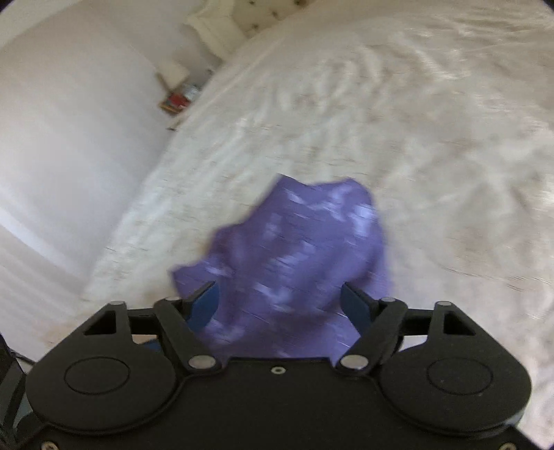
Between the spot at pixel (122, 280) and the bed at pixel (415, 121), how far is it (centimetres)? 71.9 centimetres
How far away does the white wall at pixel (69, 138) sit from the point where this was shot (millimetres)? 1112 millimetres
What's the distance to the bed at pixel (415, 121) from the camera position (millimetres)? 324 millimetres
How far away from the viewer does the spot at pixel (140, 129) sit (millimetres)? 1536 millimetres
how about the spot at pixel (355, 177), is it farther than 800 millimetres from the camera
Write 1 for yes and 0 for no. 0
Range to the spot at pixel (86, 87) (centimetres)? 115.0 centimetres
